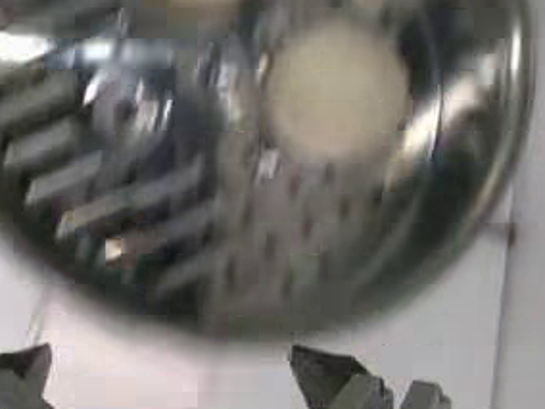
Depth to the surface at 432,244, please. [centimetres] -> 32.1
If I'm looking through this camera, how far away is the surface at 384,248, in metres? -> 0.358
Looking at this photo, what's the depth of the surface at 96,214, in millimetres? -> 328
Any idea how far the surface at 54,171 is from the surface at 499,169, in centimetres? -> 22.0
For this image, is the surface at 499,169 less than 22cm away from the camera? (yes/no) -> no
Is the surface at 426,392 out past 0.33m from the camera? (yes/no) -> no
